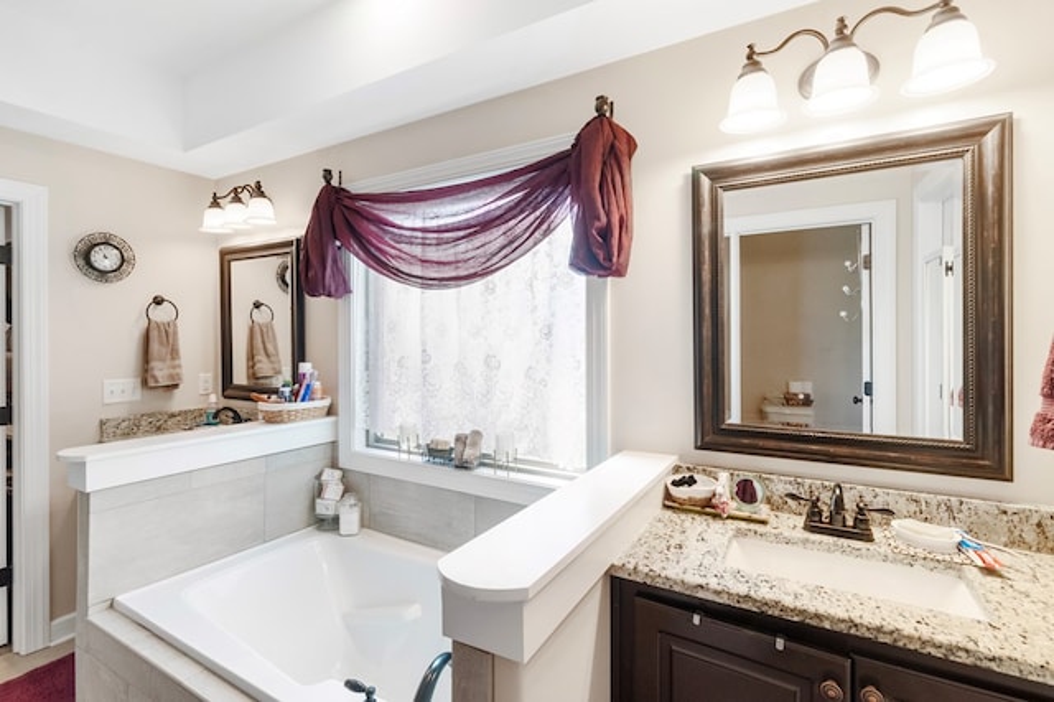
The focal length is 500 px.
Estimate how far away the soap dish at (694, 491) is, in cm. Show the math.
Opposite edges: (664, 487), (716, 491)
Actual size ≈ 16.1 cm
Apparent size = √((716 - 664)² + (491 - 487)²) = 52 px
Distance from the camera = focal length · actual size / apparent size = 500 · 16.1 / 52 = 154.8 cm
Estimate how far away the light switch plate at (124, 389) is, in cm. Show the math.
Opposite edges: (102, 391), (141, 389)
Actual size ≈ 21.1 cm
Apparent size = √((141 - 102)² + (391 - 389)²) = 39 px
Distance from the camera = focal length · actual size / apparent size = 500 · 21.1 / 39 = 270.5 cm
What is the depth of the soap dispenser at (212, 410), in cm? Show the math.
Opposite edges: (211, 392), (211, 425)
Actual size ≈ 19.0 cm
Apparent size = 425 - 392 = 33 px
Distance from the camera = focal length · actual size / apparent size = 500 · 19.0 / 33 = 287.9 cm
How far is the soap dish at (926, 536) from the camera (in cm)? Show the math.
Opposite edges: (890, 528), (958, 543)
Actual size ≈ 17.8 cm
Apparent size = √((958 - 890)² + (543 - 528)²) = 70 px
Distance from the camera = focal length · actual size / apparent size = 500 · 17.8 / 70 = 127.1 cm
